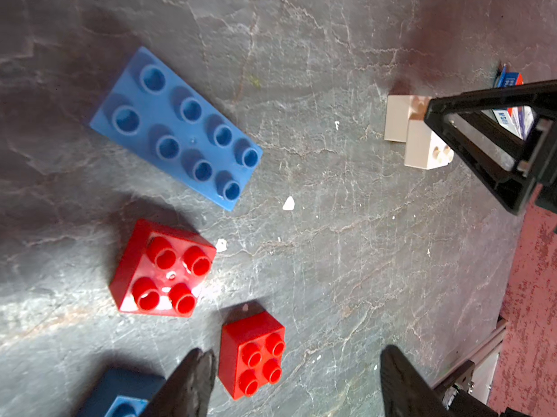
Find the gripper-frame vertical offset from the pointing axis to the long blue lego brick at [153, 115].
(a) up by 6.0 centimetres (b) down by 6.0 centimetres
(a)

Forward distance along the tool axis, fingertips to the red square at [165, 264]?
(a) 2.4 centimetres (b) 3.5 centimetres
(b)

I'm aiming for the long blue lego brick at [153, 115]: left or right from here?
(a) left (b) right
(a)

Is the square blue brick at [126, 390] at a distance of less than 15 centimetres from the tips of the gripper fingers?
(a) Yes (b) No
(a)

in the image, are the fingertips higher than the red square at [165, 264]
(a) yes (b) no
(b)

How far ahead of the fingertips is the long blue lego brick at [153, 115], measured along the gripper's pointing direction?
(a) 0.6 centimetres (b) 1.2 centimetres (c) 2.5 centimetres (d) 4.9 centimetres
(d)

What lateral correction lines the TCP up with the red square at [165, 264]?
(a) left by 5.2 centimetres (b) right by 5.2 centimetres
(a)

